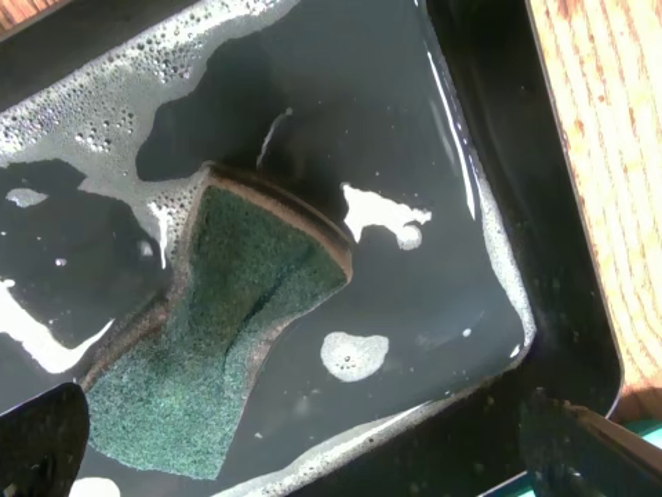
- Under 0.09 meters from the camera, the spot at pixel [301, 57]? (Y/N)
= N.
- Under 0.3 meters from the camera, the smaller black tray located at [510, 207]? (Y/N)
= Y.
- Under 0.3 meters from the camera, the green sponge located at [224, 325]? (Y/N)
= Y.
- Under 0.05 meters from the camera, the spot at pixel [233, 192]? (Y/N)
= N.
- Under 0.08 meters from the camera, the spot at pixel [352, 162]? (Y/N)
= N.
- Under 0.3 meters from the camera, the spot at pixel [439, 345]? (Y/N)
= Y.
